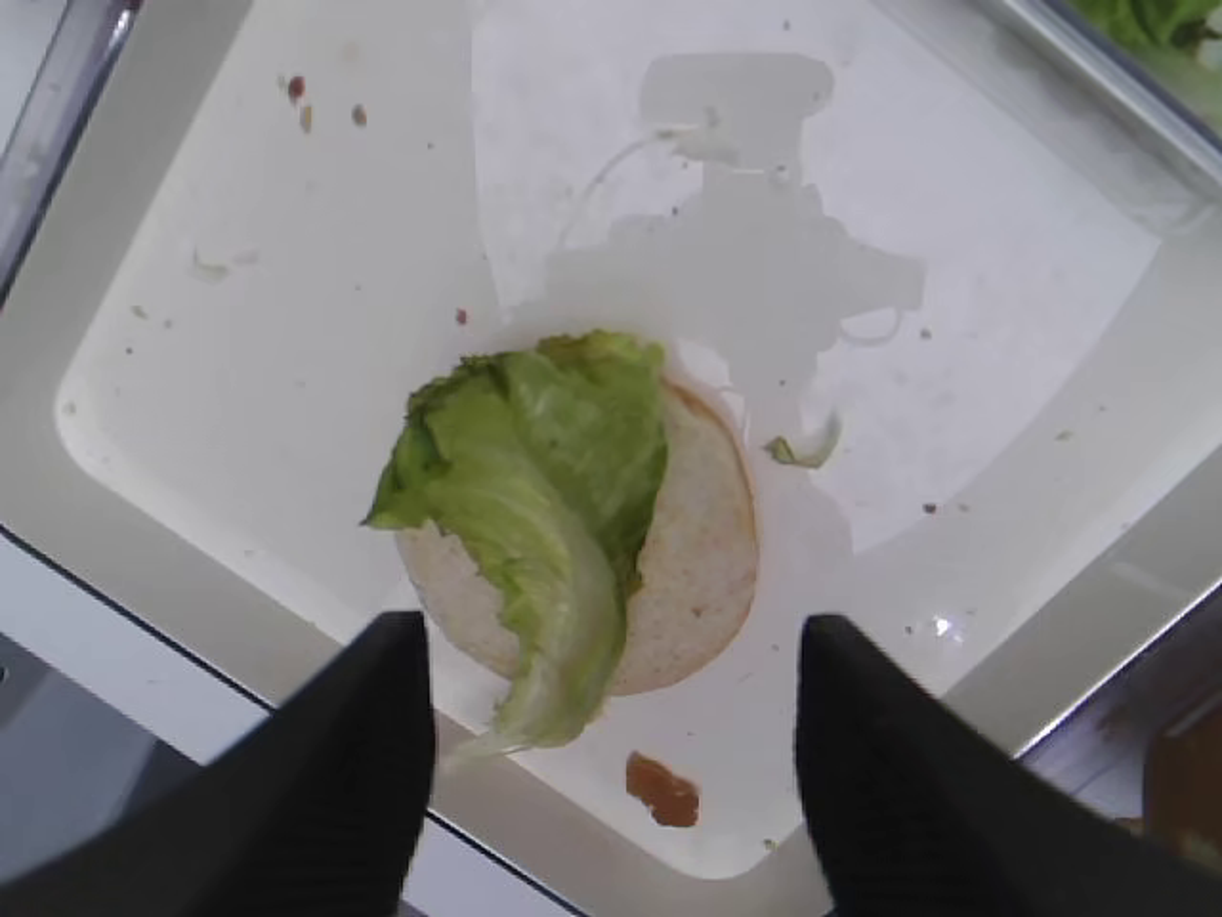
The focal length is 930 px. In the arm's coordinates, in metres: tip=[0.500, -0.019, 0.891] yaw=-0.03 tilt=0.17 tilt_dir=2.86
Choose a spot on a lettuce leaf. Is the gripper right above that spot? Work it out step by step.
Lettuce leaf: pixel (531, 449)
Going straight down, the gripper lands at: (683, 428)
Error right in the image: about -0.029 m
Error up in the image: about 0.004 m
Image right, in the arm's axes = (cos(yaw), sin(yaw)) = (cos(-0.03), sin(-0.03)) = (1.000, -0.030)
Image up, in the arm's axes = (-sin(yaw), cos(yaw)) = (0.030, 1.000)
Move = error right * image right + error up * image up = -0.029 * (1.000, -0.030) + 0.004 * (0.030, 1.000) = (-0.029, 0.005) m
Target = tip + move = (0.500, -0.019) + (-0.029, 0.005) = (0.471, -0.014) m
Length of the move = sqrt((-0.029)^2 + 0.005^2) = 0.029 m
Lined up (within 0.02 m)? 0.029 >= 0.02, so no
